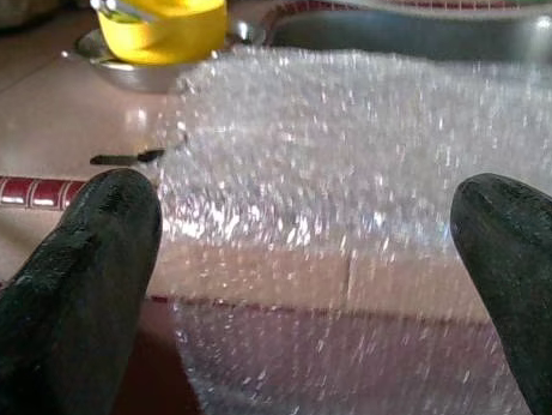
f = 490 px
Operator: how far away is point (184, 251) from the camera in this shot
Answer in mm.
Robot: 263
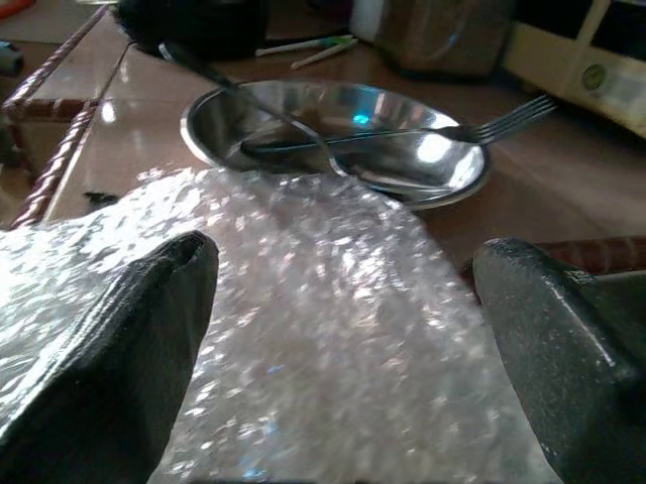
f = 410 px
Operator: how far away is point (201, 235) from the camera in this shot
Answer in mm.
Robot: 96
